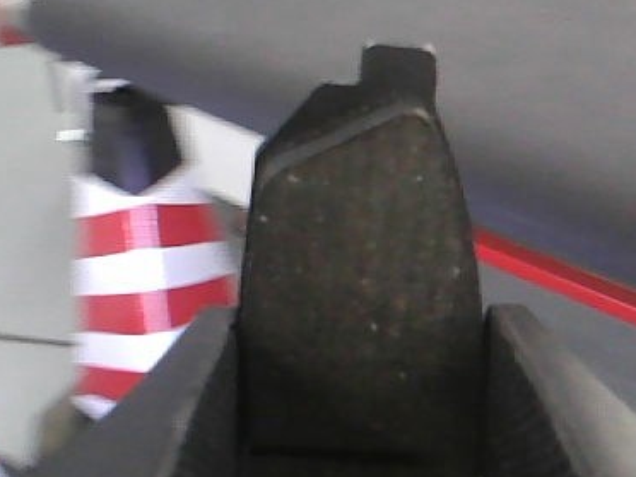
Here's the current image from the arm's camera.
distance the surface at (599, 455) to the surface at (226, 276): 1.13 meters
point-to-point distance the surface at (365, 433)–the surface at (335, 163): 0.04 meters
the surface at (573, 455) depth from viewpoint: 0.08 meters
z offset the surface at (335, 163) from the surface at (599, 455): 0.04 meters
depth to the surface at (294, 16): 0.81 meters
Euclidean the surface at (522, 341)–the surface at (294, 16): 0.74 meters
